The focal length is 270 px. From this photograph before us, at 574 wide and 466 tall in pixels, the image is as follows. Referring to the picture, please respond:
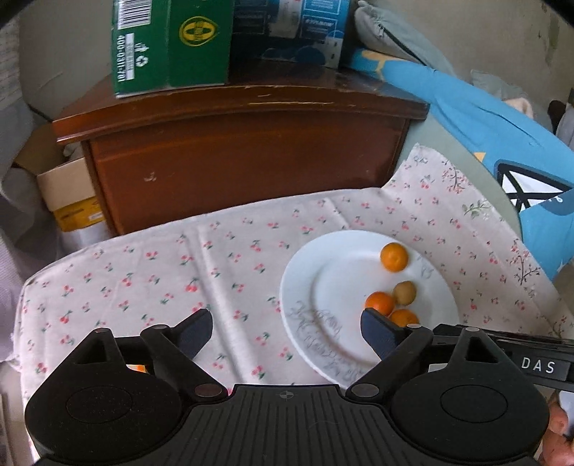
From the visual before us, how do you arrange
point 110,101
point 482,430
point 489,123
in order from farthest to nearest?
point 489,123 > point 110,101 > point 482,430

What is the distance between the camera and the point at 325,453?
0.132ft

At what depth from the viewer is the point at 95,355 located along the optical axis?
0.07 metres

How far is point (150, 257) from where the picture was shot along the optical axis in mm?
281

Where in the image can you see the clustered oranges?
(379,302)

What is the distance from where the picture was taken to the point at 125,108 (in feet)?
0.63

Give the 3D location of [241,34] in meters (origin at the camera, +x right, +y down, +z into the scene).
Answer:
(-0.087, -0.407, 0.385)

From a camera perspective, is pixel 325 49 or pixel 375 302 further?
pixel 325 49

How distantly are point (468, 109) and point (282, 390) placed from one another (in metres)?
0.41

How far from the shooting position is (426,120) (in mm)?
355

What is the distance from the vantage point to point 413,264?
31.2 centimetres

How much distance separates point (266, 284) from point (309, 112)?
0.21 meters

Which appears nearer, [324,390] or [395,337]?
[324,390]

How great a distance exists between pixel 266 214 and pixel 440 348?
297 millimetres

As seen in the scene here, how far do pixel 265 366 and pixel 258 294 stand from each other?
76 millimetres

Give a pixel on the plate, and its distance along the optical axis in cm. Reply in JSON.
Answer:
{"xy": [305, 286], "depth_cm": 27.2}

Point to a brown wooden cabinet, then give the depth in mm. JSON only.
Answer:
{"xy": [244, 153], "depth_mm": 303}

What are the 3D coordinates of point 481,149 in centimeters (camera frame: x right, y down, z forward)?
(26.5, -13.4, 27.8)

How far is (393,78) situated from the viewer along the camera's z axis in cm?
38.1

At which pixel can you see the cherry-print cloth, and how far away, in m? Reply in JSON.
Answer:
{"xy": [143, 272], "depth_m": 0.266}

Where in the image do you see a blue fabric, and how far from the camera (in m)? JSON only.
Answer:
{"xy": [477, 118], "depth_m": 0.269}

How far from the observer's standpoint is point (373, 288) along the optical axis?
288 millimetres

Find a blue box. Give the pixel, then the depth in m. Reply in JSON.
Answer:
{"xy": [290, 28], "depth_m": 0.377}
